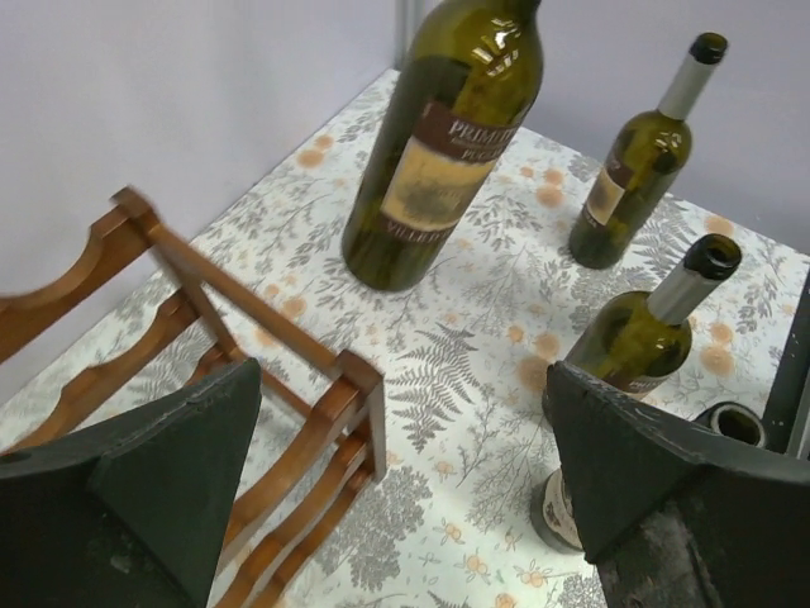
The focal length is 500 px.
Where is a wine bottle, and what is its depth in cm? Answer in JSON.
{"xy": [468, 85], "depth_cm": 24.1}
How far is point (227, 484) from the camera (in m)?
0.123
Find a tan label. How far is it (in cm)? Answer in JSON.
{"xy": [451, 152], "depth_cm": 26.6}
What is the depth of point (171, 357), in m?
0.572
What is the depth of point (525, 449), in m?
0.528
